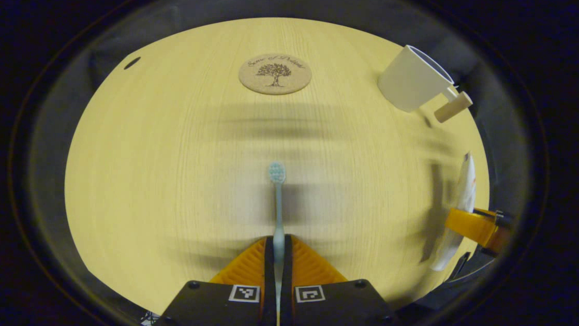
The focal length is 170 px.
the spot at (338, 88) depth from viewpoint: 7.3 in
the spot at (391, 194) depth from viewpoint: 6.4 in
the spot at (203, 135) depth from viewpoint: 6.2 in
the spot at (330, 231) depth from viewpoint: 5.9 in
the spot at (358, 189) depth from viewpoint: 6.3 in
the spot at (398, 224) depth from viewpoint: 6.1 in
